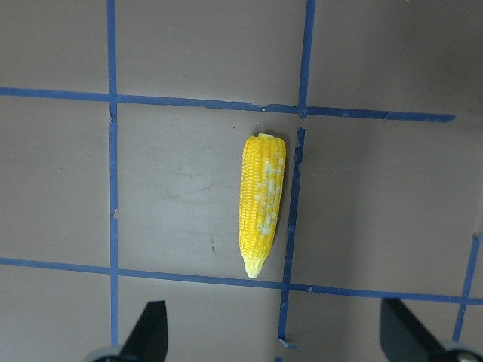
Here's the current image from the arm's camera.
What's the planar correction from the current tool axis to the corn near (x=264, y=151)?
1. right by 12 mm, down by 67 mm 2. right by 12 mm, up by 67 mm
2
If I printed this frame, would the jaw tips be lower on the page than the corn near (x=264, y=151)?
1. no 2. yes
2
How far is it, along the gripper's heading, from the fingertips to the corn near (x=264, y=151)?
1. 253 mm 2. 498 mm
1
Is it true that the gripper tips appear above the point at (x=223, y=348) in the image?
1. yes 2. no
1
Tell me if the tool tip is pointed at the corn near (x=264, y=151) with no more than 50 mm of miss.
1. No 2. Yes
1
